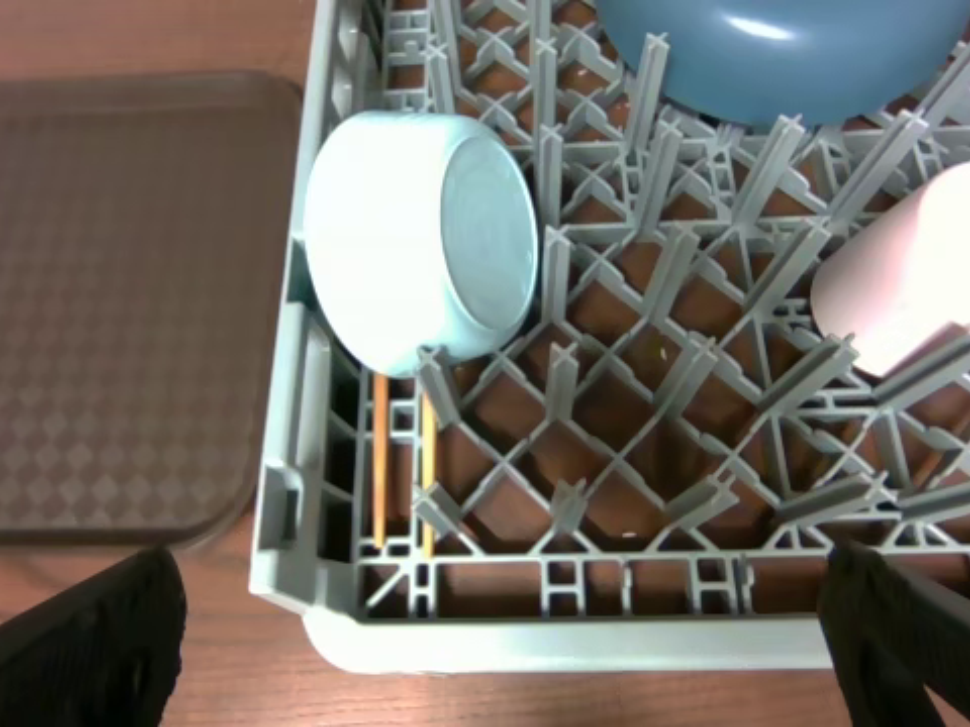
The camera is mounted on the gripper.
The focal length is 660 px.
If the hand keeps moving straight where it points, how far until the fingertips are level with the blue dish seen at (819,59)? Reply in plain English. The approach depth from the fingertips to the blue dish seen at (819,59) is about 264 mm.
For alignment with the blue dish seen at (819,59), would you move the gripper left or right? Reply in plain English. Relative to my fingers, the blue dish seen at (819,59) is on my right.
